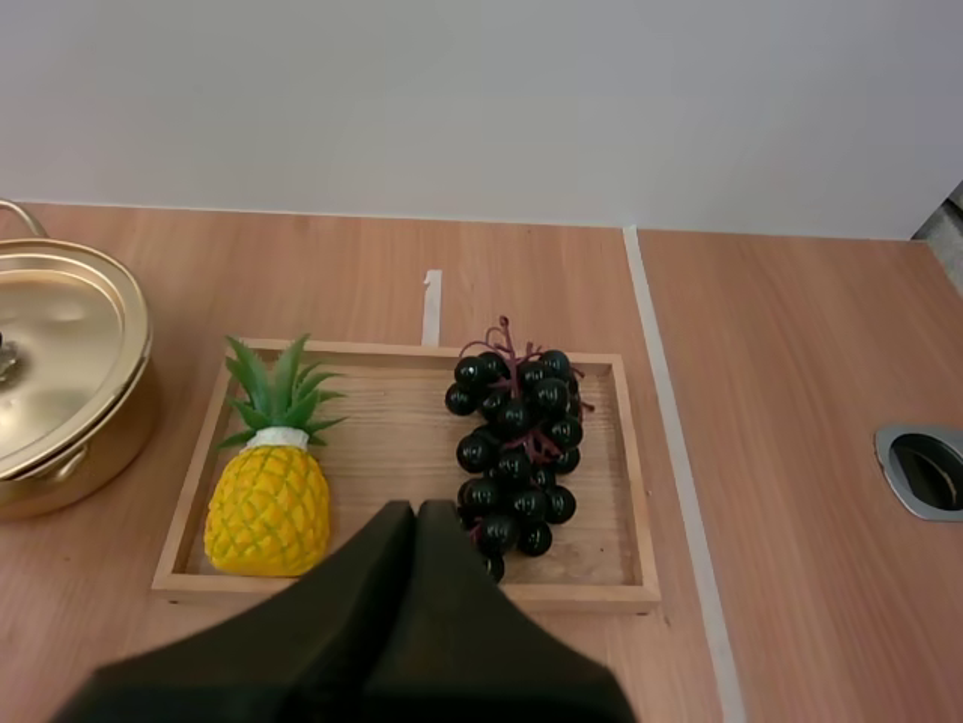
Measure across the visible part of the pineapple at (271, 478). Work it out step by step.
Physical size ≈ 12.3 cm
Edges: (262, 575), (285, 350)
Apparent size = √((285 − 262)² + (575 − 350)²) = 226 px
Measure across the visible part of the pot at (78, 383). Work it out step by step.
Physical size ≈ 15.1 cm
Edges: (78, 244), (78, 499)
Apparent size = 499 − 244 = 255 px
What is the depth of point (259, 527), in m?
0.272
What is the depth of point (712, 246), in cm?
49.1
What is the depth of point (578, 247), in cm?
48.1
